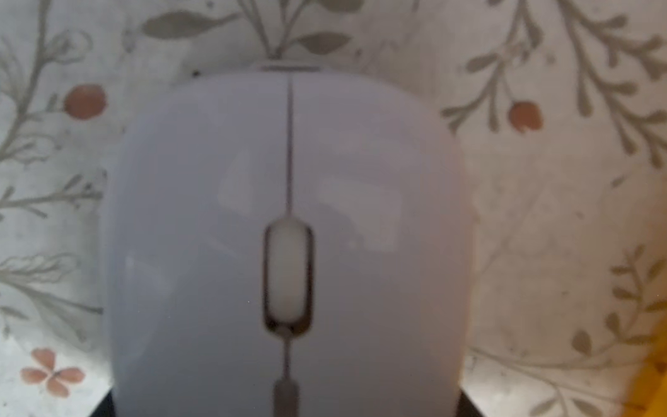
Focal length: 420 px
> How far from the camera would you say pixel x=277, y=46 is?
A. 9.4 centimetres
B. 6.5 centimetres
B. 6.5 centimetres
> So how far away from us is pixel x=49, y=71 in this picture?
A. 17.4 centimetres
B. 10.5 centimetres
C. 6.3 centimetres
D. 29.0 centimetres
C. 6.3 centimetres
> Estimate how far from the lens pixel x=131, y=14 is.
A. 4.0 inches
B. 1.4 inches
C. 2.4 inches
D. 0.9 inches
C. 2.4 inches
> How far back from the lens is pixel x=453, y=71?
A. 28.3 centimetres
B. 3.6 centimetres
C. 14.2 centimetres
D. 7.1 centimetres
D. 7.1 centimetres
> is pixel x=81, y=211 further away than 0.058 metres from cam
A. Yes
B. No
A. Yes
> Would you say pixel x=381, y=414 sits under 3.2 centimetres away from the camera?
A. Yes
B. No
B. No
